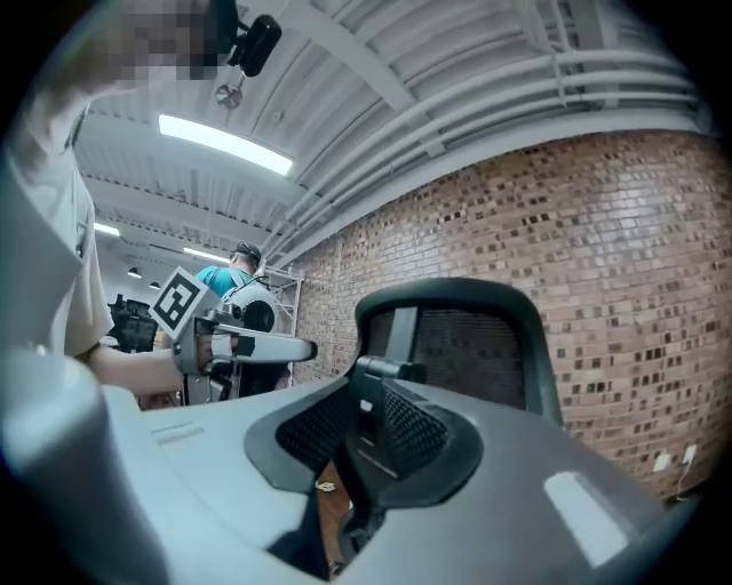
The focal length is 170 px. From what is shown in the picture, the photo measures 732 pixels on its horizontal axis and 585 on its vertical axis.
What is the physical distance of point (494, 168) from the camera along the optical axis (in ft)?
2.961

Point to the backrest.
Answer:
[475,343]

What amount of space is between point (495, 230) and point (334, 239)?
1.724 metres

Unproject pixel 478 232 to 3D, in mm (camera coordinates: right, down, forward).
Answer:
(702, -382, 954)

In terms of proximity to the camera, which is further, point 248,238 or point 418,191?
point 248,238

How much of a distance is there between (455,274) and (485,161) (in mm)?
920

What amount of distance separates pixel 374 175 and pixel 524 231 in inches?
49.76

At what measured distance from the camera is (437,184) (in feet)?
3.994

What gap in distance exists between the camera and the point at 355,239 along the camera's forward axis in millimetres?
1796

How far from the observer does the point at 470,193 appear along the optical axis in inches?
40.06

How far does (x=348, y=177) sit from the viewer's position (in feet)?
4.721

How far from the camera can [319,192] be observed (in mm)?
2053

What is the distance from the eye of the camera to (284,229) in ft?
8.240

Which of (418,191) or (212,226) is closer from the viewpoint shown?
(418,191)

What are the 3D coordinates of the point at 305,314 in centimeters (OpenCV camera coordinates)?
(-82.5, 29.5, 222.0)

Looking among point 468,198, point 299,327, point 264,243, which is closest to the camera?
point 468,198

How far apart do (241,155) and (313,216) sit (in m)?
1.141

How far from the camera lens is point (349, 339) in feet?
5.115
